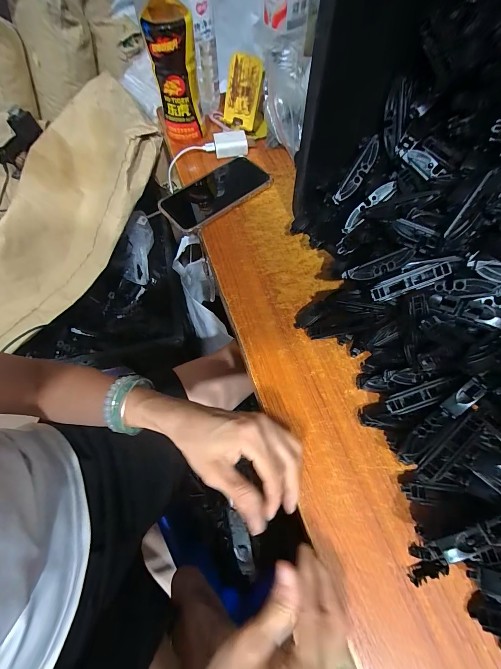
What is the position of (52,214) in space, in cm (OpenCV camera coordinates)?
(-45.1, -27.1, 66.2)

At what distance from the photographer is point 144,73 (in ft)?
2.433

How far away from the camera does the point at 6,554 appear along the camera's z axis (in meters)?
0.201

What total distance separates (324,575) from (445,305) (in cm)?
24.9

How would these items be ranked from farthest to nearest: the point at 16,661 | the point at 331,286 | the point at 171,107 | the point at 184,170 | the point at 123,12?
the point at 123,12 → the point at 184,170 → the point at 171,107 → the point at 331,286 → the point at 16,661

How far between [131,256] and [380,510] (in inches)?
30.10

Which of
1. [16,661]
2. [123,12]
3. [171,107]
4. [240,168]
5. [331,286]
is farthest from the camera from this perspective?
[123,12]

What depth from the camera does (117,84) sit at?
2.026 feet

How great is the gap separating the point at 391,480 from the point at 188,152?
1.828 ft

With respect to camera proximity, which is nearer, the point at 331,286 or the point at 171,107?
the point at 331,286

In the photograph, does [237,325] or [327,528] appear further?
[237,325]

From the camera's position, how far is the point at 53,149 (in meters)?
0.650

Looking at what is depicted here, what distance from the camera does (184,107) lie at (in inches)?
18.16

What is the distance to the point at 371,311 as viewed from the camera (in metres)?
0.314

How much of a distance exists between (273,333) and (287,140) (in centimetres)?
33.3

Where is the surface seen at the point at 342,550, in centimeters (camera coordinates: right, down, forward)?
(8.2, 19.2, 25.4)

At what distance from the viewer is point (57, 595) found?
25.9 cm

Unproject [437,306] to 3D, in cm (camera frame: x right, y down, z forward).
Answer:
(17.3, -2.5, 27.2)

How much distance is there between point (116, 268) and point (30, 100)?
0.790 meters

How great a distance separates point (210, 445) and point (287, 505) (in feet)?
0.284

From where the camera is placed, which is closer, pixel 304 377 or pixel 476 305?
pixel 476 305

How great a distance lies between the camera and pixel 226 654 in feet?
0.609

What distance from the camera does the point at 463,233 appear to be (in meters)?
0.273
